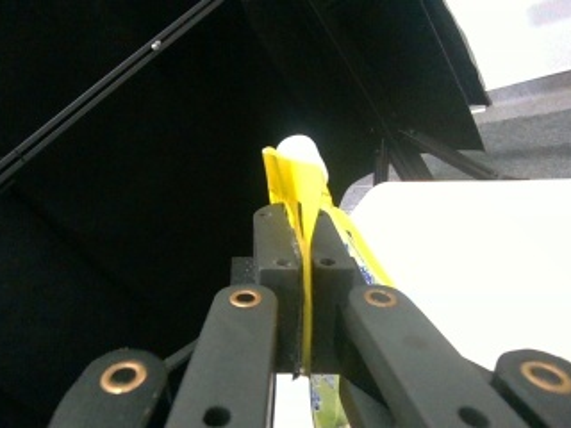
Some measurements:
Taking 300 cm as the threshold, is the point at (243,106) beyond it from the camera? No
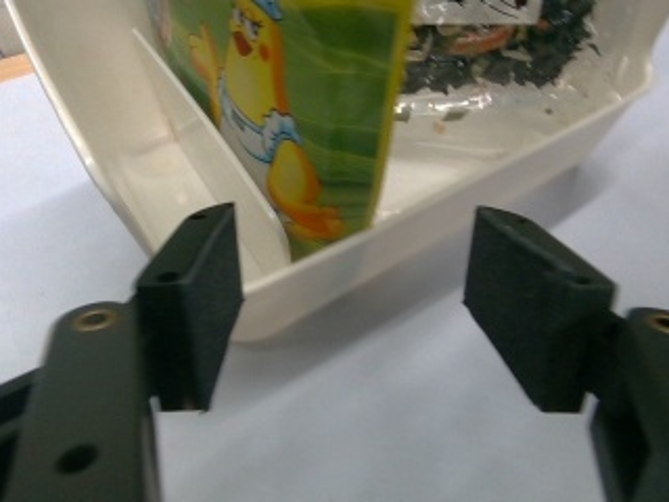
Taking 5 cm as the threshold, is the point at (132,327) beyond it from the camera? Yes
